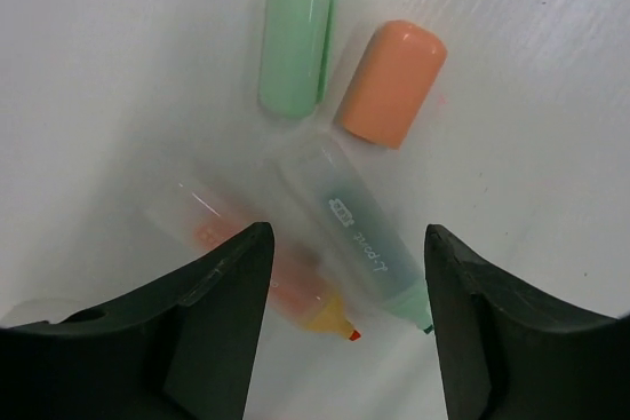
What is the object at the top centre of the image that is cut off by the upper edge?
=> It is a light green marker cap with a clip.
Width of the orange cap seen at x=390, y=84 please. [mm] A rough figure will do. Reply in plain English.
=> Close to 26 mm.
How far is the orange cap seen at x=390, y=84 from where the picture was taken (mm)? A rough figure will do. Reply in plain English.
=> Roughly 148 mm.
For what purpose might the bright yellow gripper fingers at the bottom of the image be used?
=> The gripper fingers are black, not yellow.
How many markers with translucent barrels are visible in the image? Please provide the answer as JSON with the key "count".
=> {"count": 2}
